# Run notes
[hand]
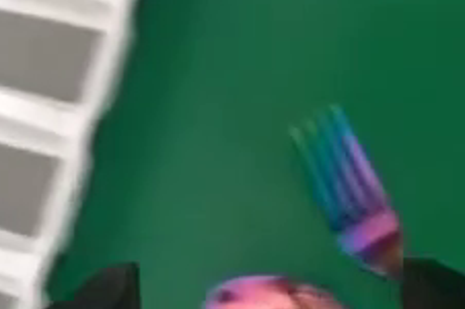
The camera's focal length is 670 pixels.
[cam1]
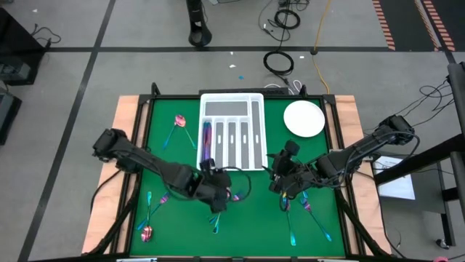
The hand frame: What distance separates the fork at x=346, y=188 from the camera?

27.5 centimetres.

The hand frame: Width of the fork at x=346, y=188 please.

2.7 centimetres.

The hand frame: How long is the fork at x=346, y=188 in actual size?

7.0 centimetres.

